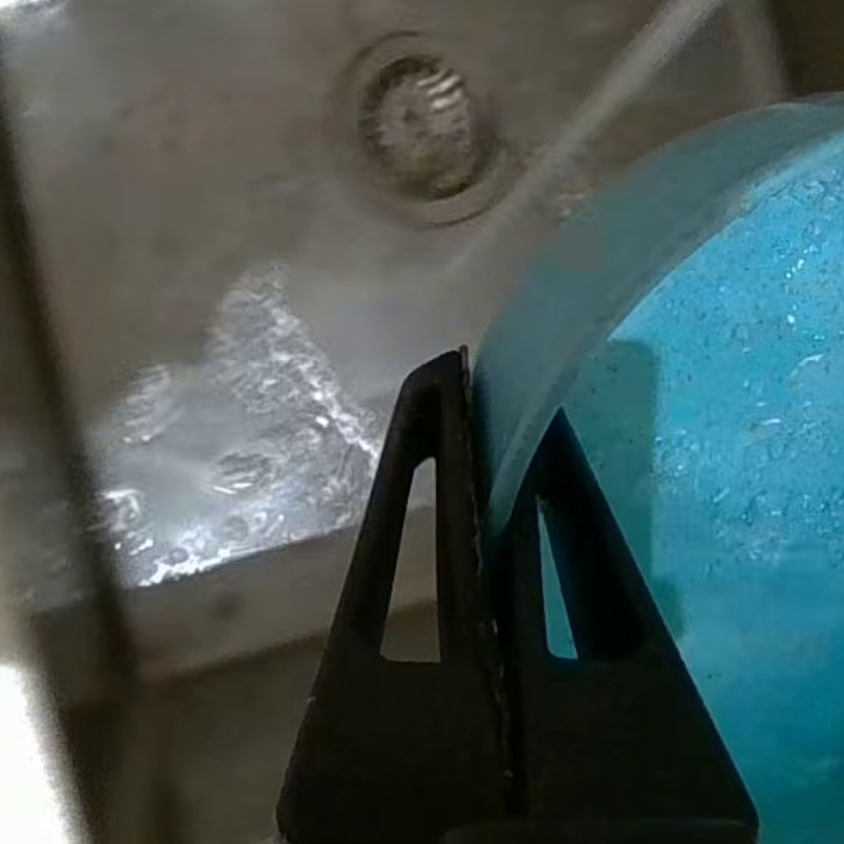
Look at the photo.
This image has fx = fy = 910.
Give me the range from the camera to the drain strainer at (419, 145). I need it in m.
~0.529m
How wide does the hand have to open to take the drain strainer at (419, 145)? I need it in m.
~0.112m
